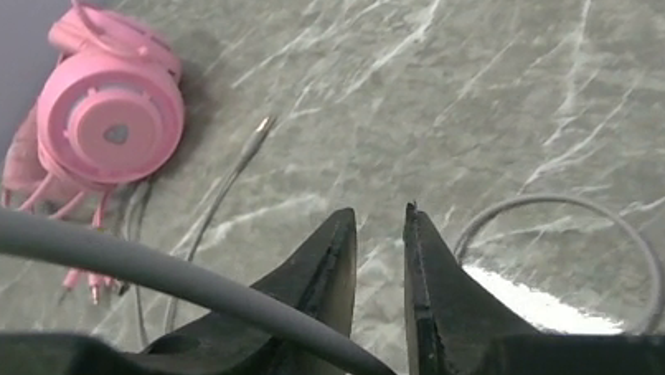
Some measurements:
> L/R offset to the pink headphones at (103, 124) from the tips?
Left by 21.3cm.
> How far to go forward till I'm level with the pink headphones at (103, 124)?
23.0cm.
